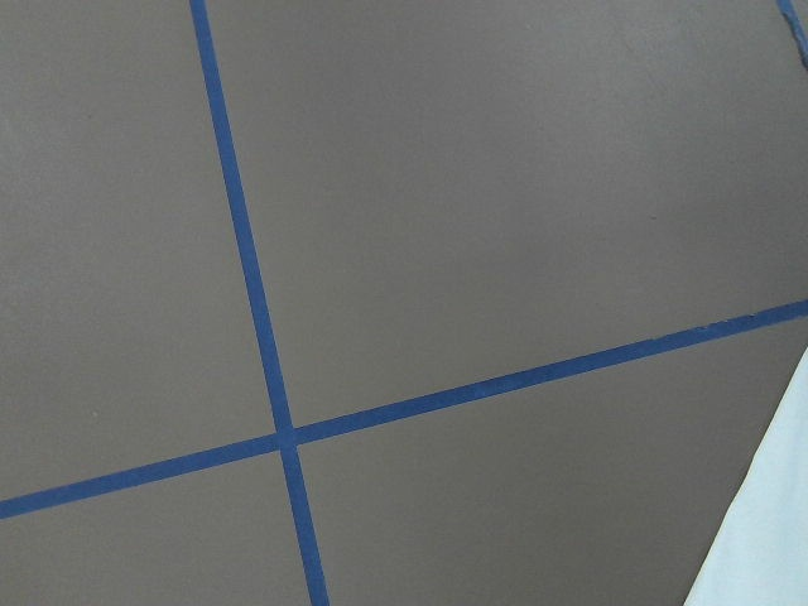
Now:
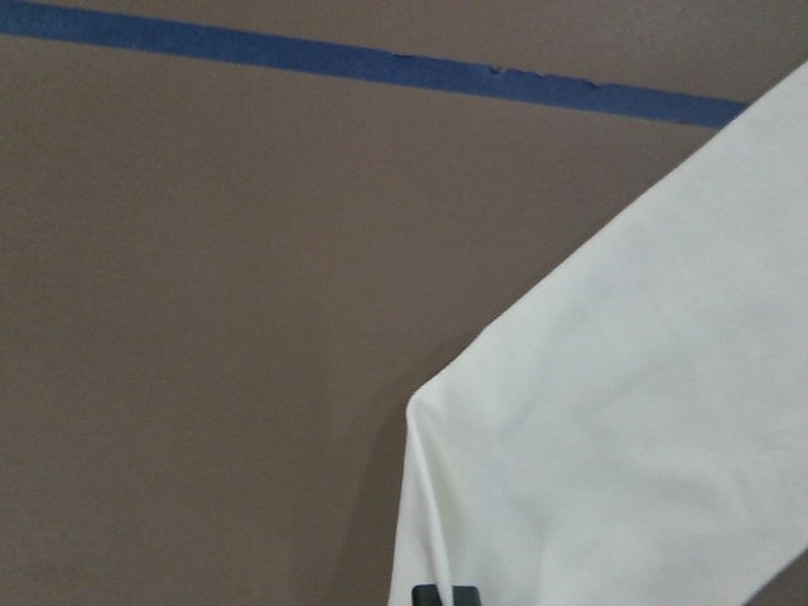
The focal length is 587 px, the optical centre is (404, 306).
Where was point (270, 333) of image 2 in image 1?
[653, 491]
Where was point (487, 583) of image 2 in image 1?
out of view
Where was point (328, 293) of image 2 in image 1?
[671, 462]
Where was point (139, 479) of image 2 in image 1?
[621, 583]
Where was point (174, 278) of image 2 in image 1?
[600, 479]
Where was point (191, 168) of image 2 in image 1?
[588, 424]
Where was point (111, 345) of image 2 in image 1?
[585, 521]
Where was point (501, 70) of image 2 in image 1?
[707, 323]
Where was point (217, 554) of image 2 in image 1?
out of view
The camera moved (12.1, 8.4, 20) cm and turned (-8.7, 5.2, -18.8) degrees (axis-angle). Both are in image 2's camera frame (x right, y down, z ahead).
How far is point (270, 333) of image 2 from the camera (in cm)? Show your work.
Same point in image 1: (653, 491)
Lens distortion: small
Without the rotation = (653, 491) rotated by (8.7, -5.2, 18.8) degrees = (531, 451)
Shift in x = 531 − 270 = 261 px
Pixels from centre = 531 − 404 = 127 px
Depth = (focal length × move right − pixels from centre × move ahead) / shift = (587 × 12.1 − 127 × 20) / 261 = (7102.7 − 2540) / 261 = 4562.7 / 261 = 17.5 cm
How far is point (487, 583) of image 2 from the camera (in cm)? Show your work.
Same point in image 1: out of view, so can't triangulate
Depth ≈ 17.8 cm
